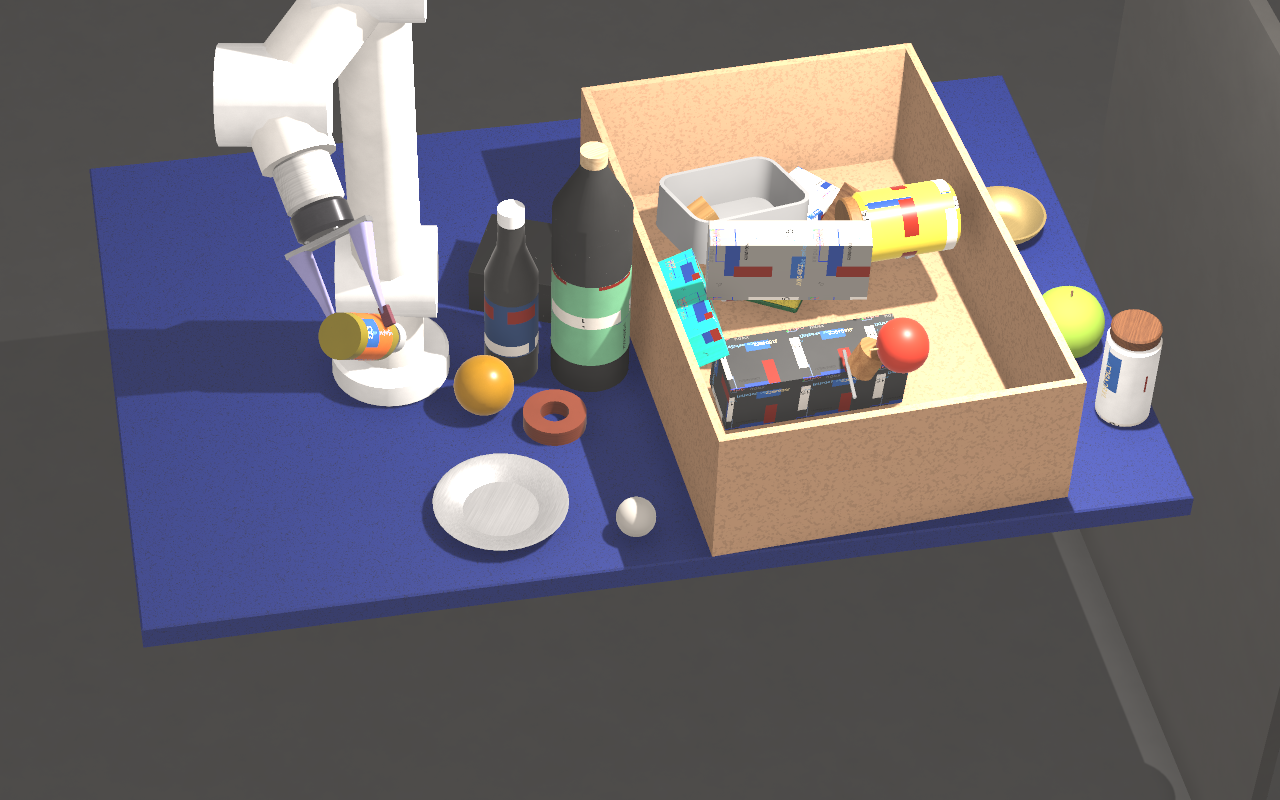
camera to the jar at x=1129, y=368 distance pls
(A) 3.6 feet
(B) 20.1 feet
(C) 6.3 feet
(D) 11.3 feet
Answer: (D) 11.3 feet
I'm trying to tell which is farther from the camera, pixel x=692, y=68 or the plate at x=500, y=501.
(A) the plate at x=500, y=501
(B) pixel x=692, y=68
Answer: (B) pixel x=692, y=68
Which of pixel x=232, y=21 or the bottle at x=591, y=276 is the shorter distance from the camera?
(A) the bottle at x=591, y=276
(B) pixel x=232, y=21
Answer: (A) the bottle at x=591, y=276
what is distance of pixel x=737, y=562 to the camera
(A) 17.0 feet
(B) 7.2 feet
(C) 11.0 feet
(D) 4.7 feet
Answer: (C) 11.0 feet
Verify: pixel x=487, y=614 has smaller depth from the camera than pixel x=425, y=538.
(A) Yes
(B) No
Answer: (B) No
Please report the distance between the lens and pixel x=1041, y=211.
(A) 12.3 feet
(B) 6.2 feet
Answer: (A) 12.3 feet
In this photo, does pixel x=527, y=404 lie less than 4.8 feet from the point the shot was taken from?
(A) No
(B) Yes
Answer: (A) No
